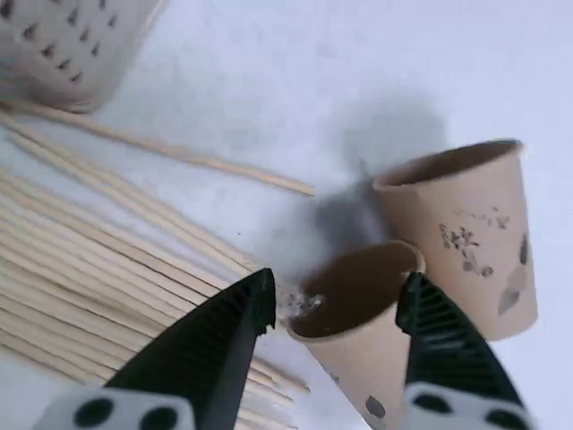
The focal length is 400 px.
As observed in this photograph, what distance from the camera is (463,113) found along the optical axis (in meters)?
0.25

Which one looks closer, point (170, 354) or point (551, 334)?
point (170, 354)

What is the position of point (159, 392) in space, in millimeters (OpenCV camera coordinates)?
(-27, 36, 81)

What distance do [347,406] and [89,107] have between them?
22.5 cm

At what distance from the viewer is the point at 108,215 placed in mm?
214

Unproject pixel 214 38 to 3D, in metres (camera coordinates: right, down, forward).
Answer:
(-0.044, -0.098, 0.224)

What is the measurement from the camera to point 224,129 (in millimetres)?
224

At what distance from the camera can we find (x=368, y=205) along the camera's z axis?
240 mm

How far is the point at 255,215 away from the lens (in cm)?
22.9

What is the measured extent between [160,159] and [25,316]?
10.4cm

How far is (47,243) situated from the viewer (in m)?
0.21

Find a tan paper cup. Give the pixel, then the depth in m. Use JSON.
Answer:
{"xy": [358, 309], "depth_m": 0.230}

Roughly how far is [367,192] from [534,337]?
0.15m

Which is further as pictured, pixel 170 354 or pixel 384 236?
pixel 384 236

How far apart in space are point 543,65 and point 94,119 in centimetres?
27.4

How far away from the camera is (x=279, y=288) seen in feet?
0.75

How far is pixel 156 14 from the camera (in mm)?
218

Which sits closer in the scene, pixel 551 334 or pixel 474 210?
pixel 474 210
